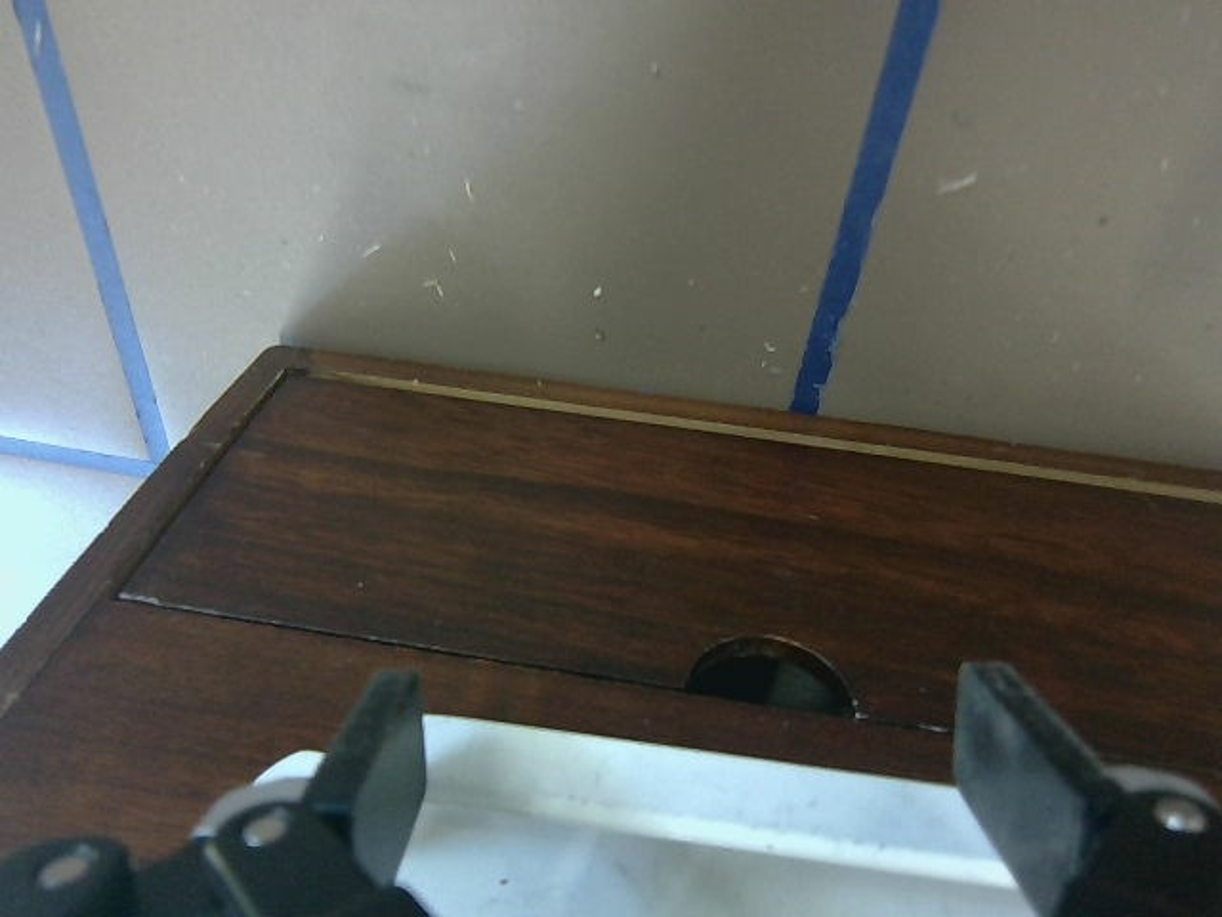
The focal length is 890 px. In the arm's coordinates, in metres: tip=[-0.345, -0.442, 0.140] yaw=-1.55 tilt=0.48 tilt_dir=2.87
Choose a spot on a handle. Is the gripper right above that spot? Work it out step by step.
Handle: at (669, 812)
Spot straight below the gripper: (738, 293)
Offset right in the picture: about -0.003 m
Offset up in the picture: about -0.037 m
Picture right, in the arm's axes = (cos(yaw), sin(yaw)) = (cos(-1.55), sin(-1.55)) = (0.021, -1.000)
Picture up, in the arm's axes = (-sin(yaw), cos(yaw)) = (1.000, 0.021)
Move = offset right * picture right + offset up * picture up = -0.003 * (0.021, -1.000) + (-0.037) * (1.000, 0.021) = (-0.037, 0.002) m
Target = tip + move = (-0.345, -0.442) + (-0.037, 0.002) = (-0.382, -0.440) m
Distance to move = sqrt((-0.037)^2 + 0.002^2) = 0.037 m
Lined up (within 0.02 m)? 0.037 >= 0.02, so no
